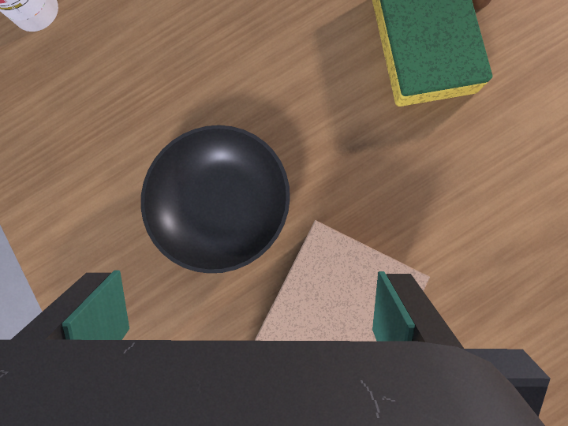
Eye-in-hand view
<question>How far are the point at (140,337) and the bowl at (214,199) from each other (centimeters)? Digits only.</question>
<answer>12.7</answer>
<question>How far are the point at (63,165) and the sponge at (431,49) from each other (centimeters)? Digits only.</question>
<answer>33.0</answer>
<question>How far are the point at (338,15) and the point at (487,116) from each other (centimeters)? Digits only.</question>
<answer>15.9</answer>
<question>How far are the point at (20,9) and the point at (232,289) from each other (centimeters)? Digits only.</question>
<answer>30.9</answer>
<question>The sponge at (431,49) vs the point at (312,233): is the first one nearer the camera? Write 1 for yes and 0 for no.</question>
<answer>0</answer>
<question>Work out how far the bowl at (214,199) is from the camera's viewpoint. Use centimeters. Digits only.</question>
<answer>29.3</answer>
